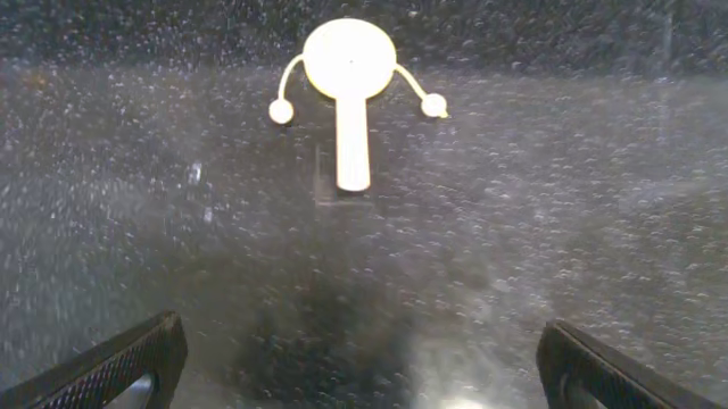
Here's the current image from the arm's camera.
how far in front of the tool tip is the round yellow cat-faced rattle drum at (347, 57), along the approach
About 14 centimetres.
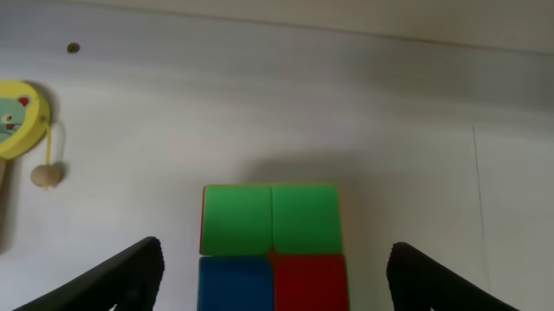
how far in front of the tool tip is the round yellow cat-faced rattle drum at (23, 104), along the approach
About 8 centimetres.
